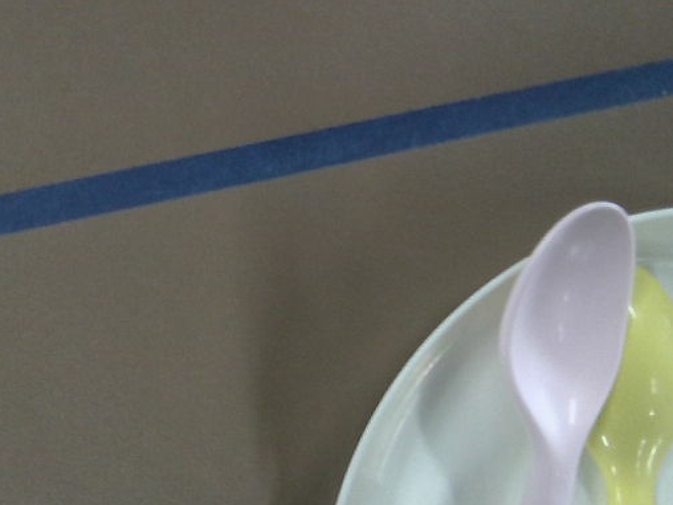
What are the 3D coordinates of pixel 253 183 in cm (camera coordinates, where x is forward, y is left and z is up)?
(15.9, 2.2, 1.8)

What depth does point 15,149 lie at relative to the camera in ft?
0.498

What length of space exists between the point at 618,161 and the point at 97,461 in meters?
0.160

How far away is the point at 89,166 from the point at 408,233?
8.5 centimetres

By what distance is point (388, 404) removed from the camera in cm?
16.0

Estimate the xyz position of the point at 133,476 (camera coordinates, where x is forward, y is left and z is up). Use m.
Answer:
(0.158, 0.053, -0.058)

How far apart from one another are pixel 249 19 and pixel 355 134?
0.132 feet

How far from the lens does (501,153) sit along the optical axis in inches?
6.58

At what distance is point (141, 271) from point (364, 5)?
0.090m

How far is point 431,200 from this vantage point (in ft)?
0.543

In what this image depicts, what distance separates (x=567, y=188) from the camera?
0.170 m

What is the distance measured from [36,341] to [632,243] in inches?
6.03

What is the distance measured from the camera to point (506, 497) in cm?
16.3

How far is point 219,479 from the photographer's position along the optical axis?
0.161 m

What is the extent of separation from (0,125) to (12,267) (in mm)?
36

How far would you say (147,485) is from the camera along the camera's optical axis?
159mm

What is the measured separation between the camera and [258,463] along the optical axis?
16.2 centimetres

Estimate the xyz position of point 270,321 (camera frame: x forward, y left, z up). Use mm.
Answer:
(161, 17, -18)
